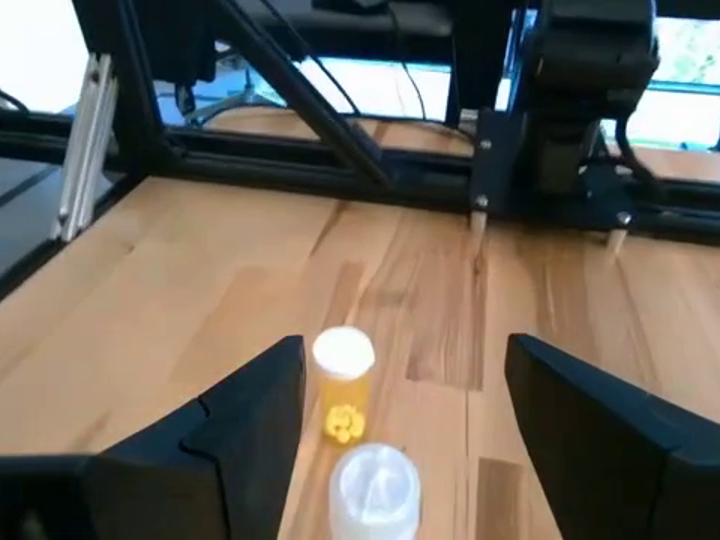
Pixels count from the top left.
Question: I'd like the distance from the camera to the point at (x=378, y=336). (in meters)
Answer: 0.303 meters.

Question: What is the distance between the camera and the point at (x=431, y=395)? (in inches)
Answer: 10.6 inches.

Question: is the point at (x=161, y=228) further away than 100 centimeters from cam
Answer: No.

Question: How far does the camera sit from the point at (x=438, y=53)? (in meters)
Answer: 0.709 meters.

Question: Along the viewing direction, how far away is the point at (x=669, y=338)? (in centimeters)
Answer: 30.3 centimeters.

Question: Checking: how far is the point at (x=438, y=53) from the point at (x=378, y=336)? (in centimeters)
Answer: 55.2 centimeters.

